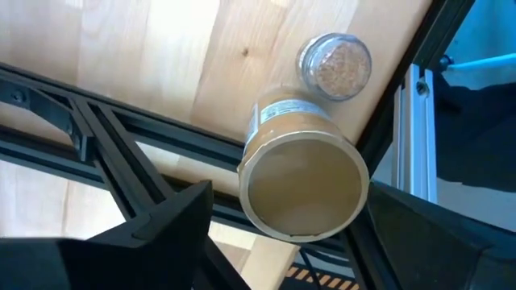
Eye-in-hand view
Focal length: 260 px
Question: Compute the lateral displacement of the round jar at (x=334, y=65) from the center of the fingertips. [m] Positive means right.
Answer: +0.033

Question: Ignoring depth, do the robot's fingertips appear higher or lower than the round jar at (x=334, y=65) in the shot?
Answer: Lower

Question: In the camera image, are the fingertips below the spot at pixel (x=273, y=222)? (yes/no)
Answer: No

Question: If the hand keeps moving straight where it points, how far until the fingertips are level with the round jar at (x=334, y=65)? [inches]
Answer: 2.4

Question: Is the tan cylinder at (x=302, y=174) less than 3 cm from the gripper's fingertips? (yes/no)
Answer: Yes

